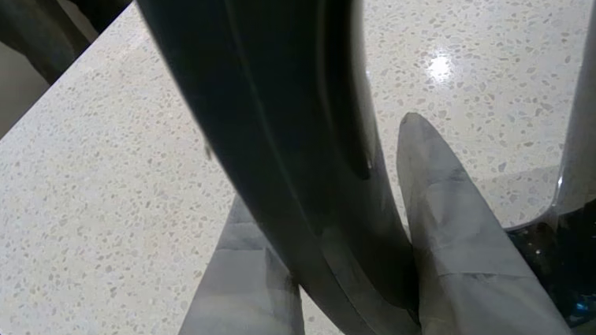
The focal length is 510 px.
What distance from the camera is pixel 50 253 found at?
0.31m

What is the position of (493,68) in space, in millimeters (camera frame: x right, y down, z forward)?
(100, -51, 265)

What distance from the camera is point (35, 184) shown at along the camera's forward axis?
0.35m

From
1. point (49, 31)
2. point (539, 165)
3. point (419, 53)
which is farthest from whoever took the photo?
point (49, 31)

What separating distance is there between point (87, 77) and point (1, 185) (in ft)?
0.33

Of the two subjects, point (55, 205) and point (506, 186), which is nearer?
point (506, 186)

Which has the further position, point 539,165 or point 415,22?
point 415,22

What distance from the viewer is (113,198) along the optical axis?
1.043 feet

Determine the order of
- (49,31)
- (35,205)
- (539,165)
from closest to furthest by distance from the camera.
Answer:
(539,165) → (35,205) → (49,31)

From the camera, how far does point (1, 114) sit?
1.31m

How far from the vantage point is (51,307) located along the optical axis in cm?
29.1

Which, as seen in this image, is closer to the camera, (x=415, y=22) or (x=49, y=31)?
(x=415, y=22)

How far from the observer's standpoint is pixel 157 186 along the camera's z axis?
31.0cm

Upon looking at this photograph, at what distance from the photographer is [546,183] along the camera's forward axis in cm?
22.3

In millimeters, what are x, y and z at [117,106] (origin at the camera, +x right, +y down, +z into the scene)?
(-129, -43, 365)

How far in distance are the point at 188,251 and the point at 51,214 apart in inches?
4.57

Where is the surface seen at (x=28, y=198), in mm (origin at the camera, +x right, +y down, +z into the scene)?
(-184, 21, 349)

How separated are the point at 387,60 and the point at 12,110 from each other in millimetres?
1294

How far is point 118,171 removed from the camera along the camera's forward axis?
1.080 ft

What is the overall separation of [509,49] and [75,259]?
0.890ft

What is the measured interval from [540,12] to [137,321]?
267mm

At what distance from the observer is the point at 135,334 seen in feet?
0.85

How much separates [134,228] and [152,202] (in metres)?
0.02
